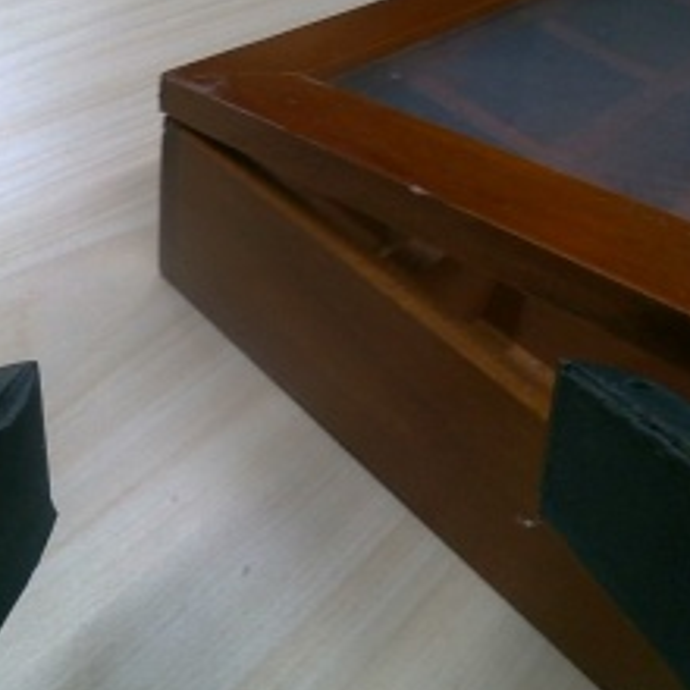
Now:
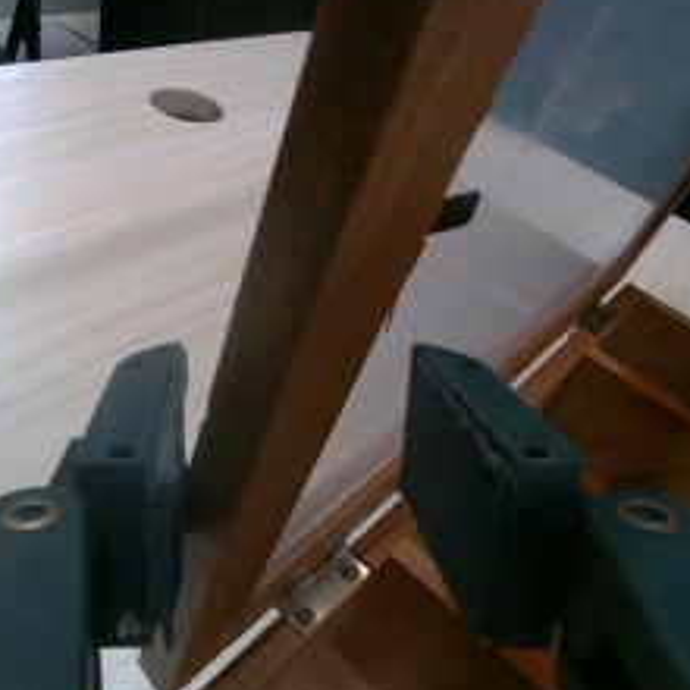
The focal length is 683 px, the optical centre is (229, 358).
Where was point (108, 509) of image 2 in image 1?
on the gripper
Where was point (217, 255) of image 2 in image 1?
out of view
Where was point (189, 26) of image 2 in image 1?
out of view
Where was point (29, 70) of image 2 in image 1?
out of view
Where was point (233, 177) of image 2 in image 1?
out of view
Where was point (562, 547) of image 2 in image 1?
on the gripper
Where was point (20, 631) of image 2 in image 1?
on the gripper
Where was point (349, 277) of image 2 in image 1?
on the gripper
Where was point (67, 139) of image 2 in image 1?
out of view
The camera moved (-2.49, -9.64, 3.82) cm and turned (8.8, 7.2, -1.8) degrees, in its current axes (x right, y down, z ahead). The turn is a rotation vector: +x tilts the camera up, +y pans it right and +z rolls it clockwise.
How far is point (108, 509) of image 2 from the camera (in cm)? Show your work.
Match in image 1: it moves with the camera, so can't triangulate
Estimated depth ≈ 7.4 cm
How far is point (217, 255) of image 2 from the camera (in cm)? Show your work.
Match in image 1: out of view, so can't triangulate
Estimated depth ≈ 32.5 cm
